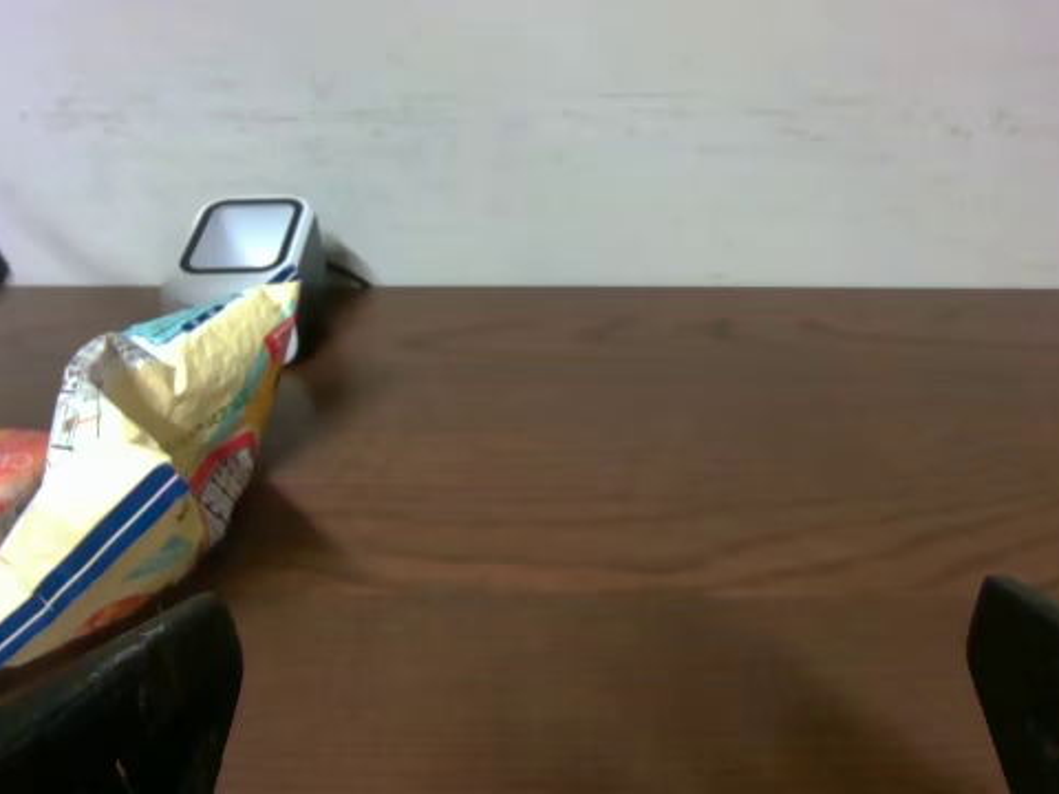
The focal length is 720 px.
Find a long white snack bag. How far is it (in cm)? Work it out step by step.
Pixel: (168, 382)
Edges: (49, 456), (223, 527)
Span in pixels = sqrt((223 - 49)**2 + (527 - 456)**2) = 188 px
True span ~ 7.8 cm
Distance from the camera = focal length * true span / span in pixels = 720 * 7.8 / 188 = 29.9 cm
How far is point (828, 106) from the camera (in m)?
0.535
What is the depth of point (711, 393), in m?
0.461
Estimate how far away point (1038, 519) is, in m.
0.353
